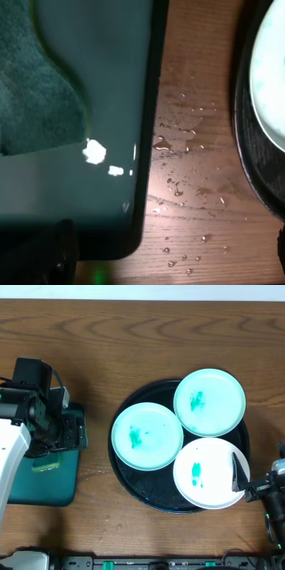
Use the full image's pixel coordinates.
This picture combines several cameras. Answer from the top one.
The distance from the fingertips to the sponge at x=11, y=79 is 0.161 meters.
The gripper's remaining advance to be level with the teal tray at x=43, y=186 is 0.121 meters.
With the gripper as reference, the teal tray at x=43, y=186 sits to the left.
